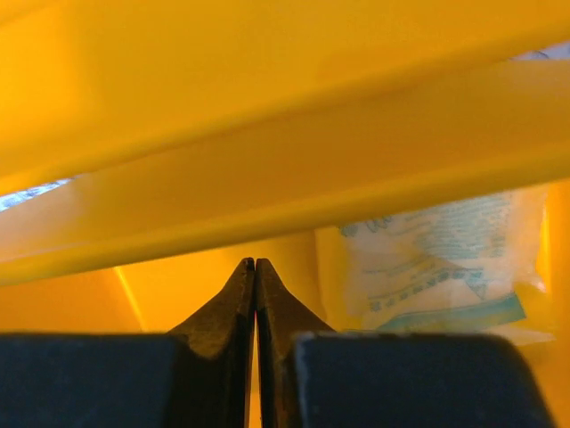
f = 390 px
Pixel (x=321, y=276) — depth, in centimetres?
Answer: 16.8
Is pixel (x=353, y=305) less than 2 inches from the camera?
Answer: nope
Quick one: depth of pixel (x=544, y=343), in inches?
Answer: 6.5
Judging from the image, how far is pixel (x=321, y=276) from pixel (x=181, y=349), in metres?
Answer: 0.138
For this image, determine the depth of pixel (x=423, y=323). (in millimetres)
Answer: 154
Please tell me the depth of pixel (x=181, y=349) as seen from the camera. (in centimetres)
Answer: 3.3
